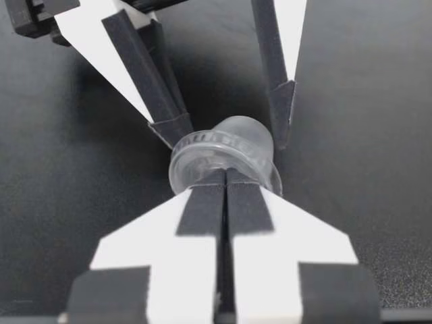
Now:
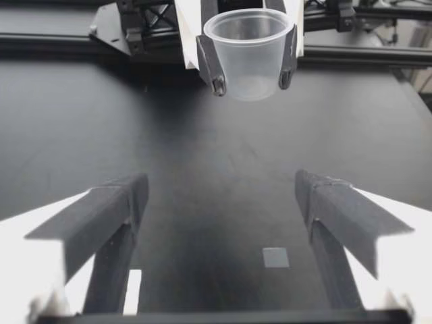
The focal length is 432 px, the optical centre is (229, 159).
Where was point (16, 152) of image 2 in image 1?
out of view
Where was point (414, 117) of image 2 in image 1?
out of view
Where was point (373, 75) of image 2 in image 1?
out of view
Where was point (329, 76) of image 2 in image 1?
out of view
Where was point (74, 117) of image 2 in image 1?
out of view
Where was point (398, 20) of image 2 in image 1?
out of view
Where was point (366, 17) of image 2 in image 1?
out of view
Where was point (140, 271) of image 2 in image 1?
out of view
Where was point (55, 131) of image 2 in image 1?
out of view
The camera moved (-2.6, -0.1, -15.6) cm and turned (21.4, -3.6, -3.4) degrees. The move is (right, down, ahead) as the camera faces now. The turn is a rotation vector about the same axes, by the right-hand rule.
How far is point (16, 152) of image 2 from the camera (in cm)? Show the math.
In image 1: out of view, so can't triangulate
Depth ≈ 40.4 cm
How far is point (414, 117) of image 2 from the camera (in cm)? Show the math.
In image 1: out of view, so can't triangulate
Depth ≈ 48.4 cm
